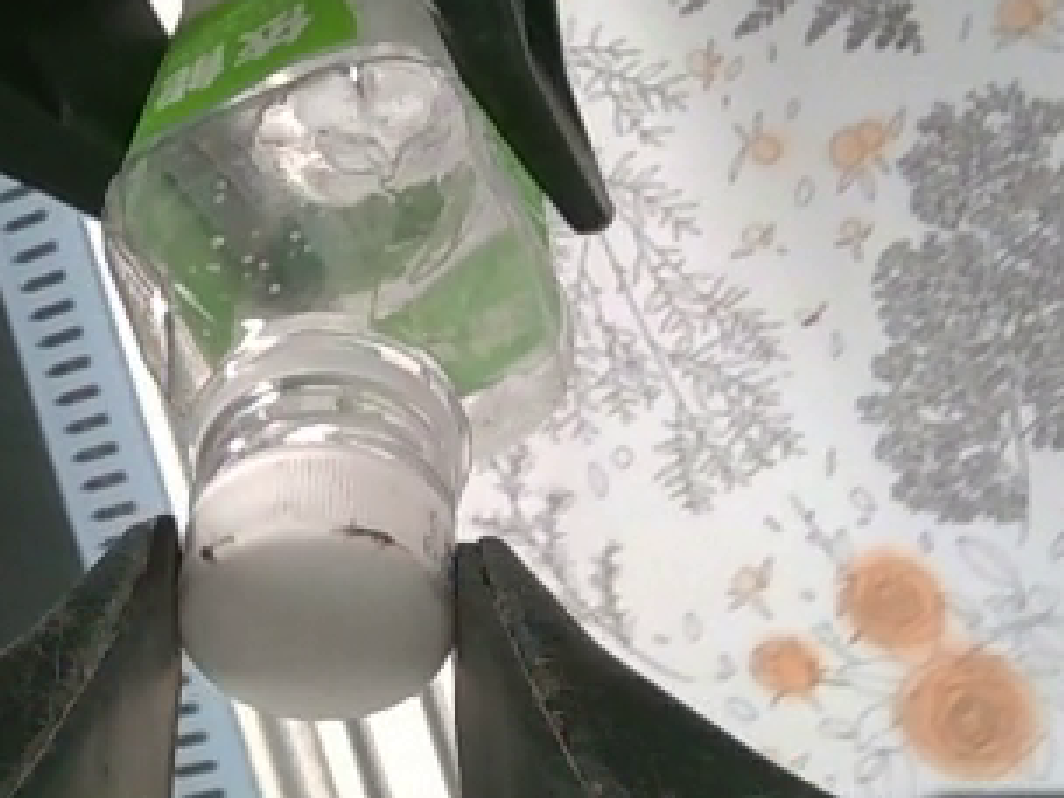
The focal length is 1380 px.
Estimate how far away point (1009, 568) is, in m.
0.417
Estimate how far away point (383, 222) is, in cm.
17.7
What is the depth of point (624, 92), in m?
0.438
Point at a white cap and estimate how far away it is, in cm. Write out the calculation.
Position in the image: (316, 572)
Endpoints: (312, 719), (320, 449)
Size in pixels = √((320 - 312)² + (719 - 449)²) = 270 px
Real size ≈ 2.9 cm
Distance = focal length × real size / size in pixels = 1380 × 2.9 / 270 = 14.8 cm
